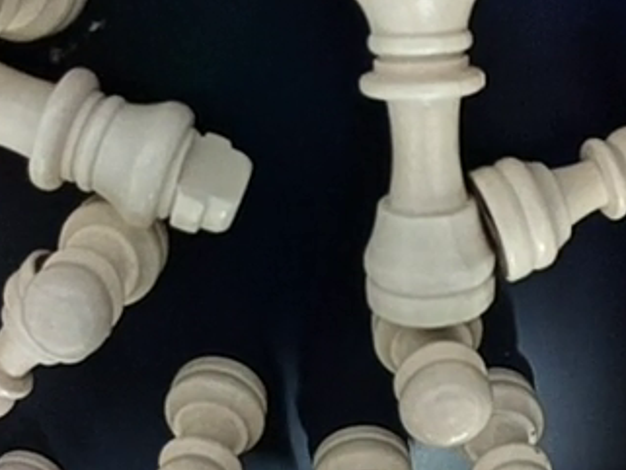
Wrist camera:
Query: Compute the depth of the spot at (24, 112) in camera coordinates. Report lengths in millimetres.
Result: I'd say 78 millimetres.
Query: Which sits in front relative to the camera, the spot at (500, 389) or the spot at (453, 410)?
Result: The spot at (453, 410) is closer.
Query: How far does the camera sit from the spot at (550, 287)? Report lengths in millimetres.
Result: 98 millimetres.
